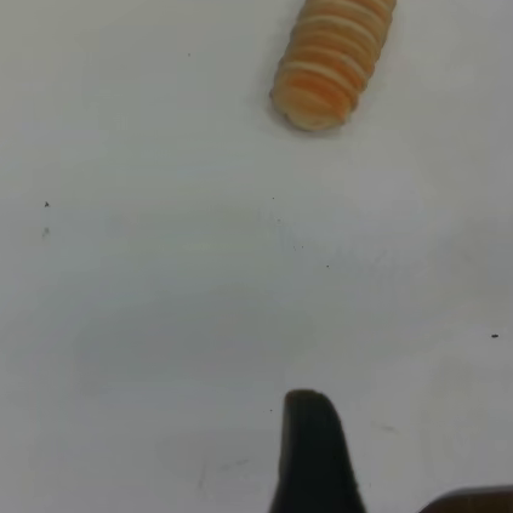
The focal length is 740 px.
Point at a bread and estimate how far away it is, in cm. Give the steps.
Location: (345, 17)
Edges: (293, 32), (374, 64)
Apparent size = √((374 - 293)² + (64 - 32)²) = 87 px
Real size ≈ 6.1 cm
Depth = focal length × real size / apparent size = 740 × 6.1 / 87 = 51.9 cm
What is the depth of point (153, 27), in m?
0.58
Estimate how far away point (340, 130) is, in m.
0.53
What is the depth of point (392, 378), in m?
0.45
